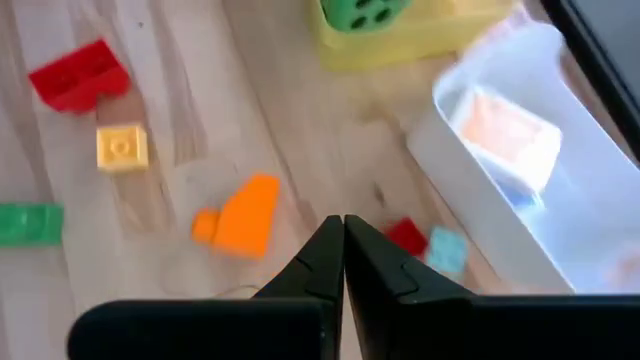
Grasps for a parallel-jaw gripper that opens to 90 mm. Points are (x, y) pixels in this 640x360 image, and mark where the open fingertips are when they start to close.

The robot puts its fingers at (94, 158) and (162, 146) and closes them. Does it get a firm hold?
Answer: Yes

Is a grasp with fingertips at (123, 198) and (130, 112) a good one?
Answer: Yes

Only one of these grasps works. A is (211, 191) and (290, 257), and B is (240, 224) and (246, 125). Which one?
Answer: A

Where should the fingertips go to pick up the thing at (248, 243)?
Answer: [[195, 249], [281, 178]]

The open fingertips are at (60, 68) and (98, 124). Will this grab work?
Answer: Yes

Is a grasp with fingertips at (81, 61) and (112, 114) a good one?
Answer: Yes

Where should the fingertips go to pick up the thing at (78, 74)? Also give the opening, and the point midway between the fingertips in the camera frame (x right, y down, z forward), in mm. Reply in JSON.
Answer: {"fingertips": [[52, 116], [133, 63]], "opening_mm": 79, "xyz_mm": [-195, -78, 281]}

